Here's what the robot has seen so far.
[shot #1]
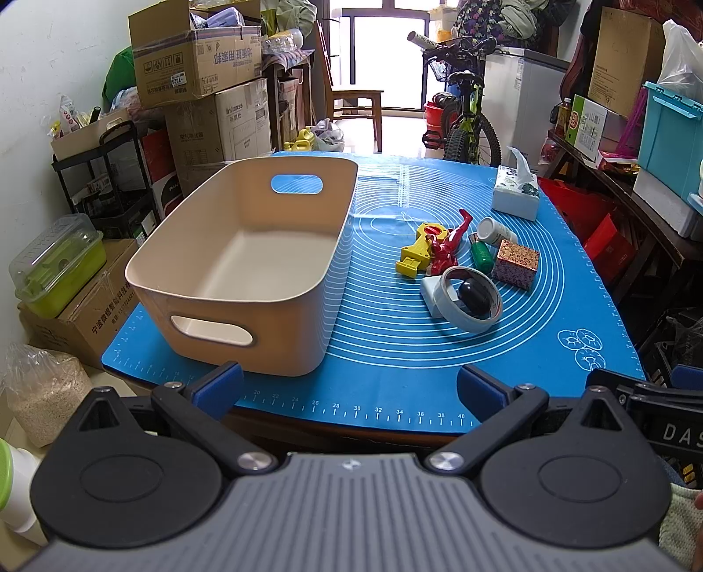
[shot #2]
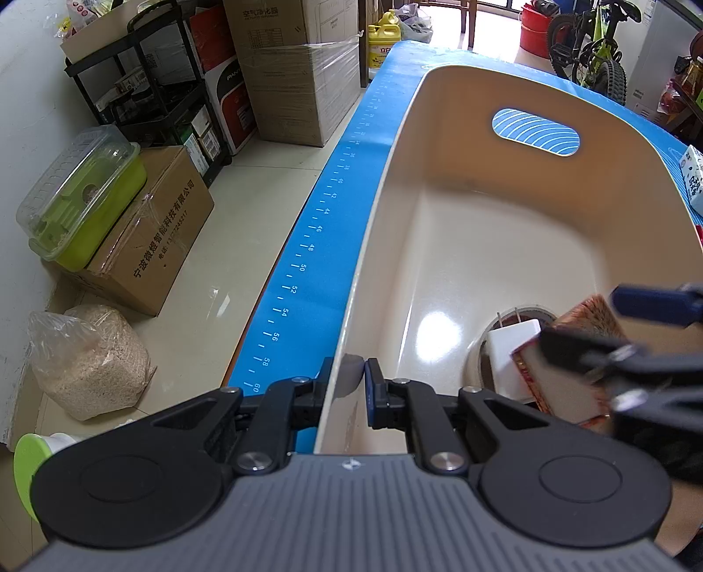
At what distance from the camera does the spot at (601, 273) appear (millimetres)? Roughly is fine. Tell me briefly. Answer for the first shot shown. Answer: Estimated at 840 millimeters.
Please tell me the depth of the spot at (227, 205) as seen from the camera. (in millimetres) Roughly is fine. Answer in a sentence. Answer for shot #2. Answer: I'd say 873 millimeters.
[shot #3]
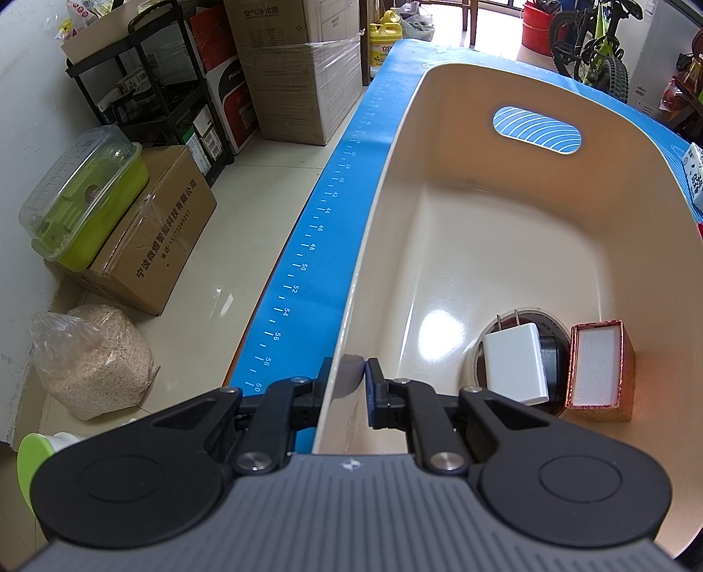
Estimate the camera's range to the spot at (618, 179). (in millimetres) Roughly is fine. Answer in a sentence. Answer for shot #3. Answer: That's 196 millimeters.
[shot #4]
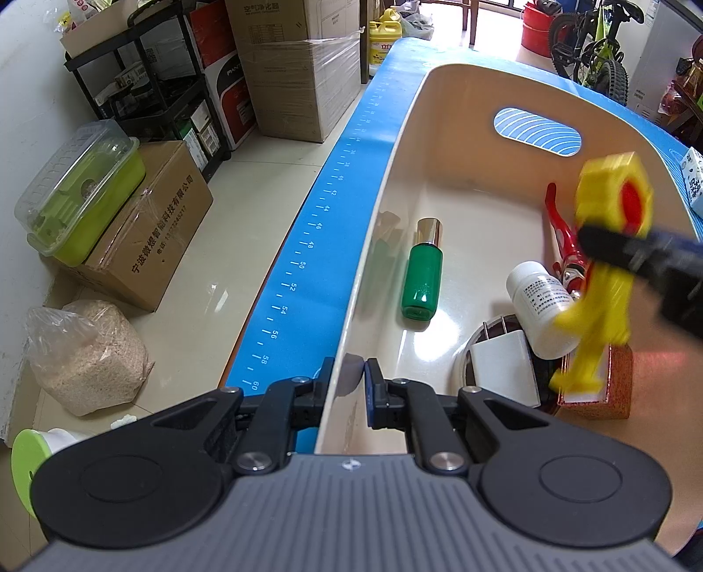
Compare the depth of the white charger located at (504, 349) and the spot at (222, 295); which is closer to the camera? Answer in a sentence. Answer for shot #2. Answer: The nearer one is the white charger located at (504, 349).
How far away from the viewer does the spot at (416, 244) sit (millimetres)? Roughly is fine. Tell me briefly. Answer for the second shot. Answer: Maybe 248 millimeters.
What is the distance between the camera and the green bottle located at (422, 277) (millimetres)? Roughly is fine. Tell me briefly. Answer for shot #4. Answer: About 211 millimeters from the camera.
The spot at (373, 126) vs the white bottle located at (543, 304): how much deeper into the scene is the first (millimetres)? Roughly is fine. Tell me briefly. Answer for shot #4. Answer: Roughly 169 millimeters.
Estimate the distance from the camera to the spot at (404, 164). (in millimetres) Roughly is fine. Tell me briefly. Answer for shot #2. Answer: 167 millimeters.
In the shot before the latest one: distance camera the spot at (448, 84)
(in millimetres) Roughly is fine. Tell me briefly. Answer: Somewhere near 200 millimeters.
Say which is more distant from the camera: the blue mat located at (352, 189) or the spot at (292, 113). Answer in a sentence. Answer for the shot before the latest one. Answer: The spot at (292, 113) is more distant.
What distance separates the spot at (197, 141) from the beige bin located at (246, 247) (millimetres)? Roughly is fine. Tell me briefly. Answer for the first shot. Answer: approx 765 millimeters
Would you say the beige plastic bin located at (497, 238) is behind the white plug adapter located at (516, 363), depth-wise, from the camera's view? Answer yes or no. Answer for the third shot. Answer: yes
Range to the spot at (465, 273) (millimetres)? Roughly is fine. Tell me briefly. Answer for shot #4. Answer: Estimated at 235 millimeters.
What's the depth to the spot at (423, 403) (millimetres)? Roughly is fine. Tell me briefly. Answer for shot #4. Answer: About 85 millimeters.
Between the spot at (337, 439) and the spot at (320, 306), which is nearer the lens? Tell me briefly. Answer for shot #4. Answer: Looks like the spot at (337, 439).
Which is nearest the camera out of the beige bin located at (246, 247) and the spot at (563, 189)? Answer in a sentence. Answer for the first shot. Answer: The beige bin located at (246, 247) is the nearer one.
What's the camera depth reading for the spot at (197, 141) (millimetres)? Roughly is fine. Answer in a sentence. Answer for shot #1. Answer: I'd estimate 958 millimeters.
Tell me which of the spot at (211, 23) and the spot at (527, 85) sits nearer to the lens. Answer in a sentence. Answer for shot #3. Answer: The spot at (527, 85) is nearer the lens.
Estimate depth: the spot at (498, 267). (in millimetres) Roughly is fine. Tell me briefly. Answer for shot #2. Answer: 242 millimeters, roughly.
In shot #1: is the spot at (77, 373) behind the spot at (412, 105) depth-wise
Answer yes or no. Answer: no
